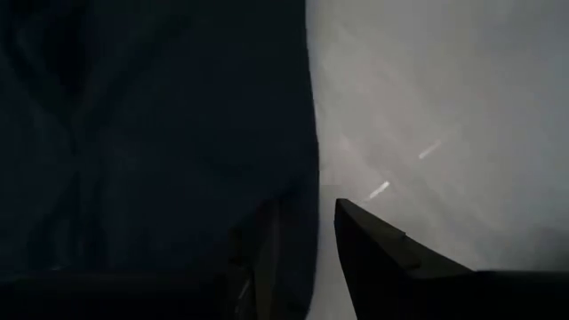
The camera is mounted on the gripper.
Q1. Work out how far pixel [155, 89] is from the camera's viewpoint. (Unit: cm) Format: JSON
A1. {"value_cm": 20.3}

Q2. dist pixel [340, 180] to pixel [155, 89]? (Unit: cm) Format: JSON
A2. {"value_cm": 14.3}

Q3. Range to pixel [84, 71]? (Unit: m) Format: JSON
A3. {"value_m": 0.214}

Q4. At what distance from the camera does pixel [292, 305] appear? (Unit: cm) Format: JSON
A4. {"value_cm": 16.6}

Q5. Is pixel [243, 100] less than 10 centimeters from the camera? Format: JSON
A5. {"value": false}

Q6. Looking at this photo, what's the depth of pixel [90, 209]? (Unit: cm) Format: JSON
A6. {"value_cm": 19.7}

